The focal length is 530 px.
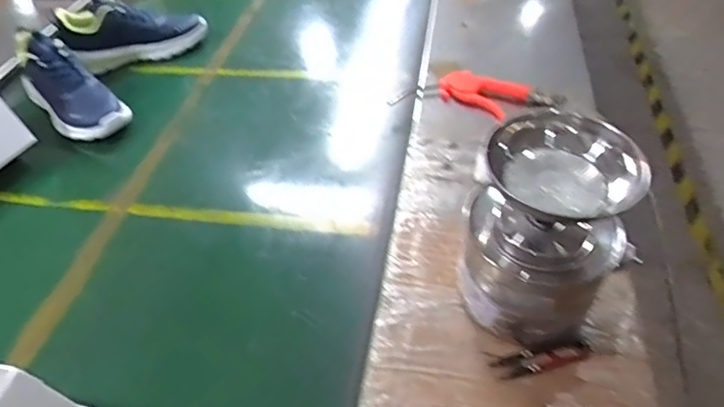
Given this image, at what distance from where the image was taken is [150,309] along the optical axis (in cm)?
61.1

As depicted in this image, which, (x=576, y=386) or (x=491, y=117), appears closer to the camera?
(x=576, y=386)

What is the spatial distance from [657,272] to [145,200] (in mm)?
1113

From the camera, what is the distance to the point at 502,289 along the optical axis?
47.2cm

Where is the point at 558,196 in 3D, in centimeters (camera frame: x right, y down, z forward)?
(16.9, -0.6, 45.4)

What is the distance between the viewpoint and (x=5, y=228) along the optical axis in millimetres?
792

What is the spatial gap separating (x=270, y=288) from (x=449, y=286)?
0.693 feet

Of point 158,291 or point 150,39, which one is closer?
point 158,291

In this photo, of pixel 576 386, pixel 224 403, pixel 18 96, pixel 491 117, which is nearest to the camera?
pixel 576 386

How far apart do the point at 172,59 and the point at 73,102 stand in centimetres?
24.9

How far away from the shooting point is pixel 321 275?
0.624m

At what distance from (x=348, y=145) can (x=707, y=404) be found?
53.89 inches

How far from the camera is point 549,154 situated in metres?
0.479

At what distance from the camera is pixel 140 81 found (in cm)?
93.6

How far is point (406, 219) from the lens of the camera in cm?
66.3

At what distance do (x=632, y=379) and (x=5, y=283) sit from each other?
2.765 ft

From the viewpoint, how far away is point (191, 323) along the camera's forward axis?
0.606m

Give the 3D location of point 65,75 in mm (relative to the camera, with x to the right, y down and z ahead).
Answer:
(-487, -210, 866)

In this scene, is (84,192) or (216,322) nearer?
(216,322)

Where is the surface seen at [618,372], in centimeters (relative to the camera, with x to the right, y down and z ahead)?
(24.9, 16.3, 51.1)

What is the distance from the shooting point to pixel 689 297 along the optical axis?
144.9cm

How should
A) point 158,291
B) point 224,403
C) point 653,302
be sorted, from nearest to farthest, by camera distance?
point 224,403 < point 158,291 < point 653,302

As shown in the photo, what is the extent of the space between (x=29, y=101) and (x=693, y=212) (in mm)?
1814
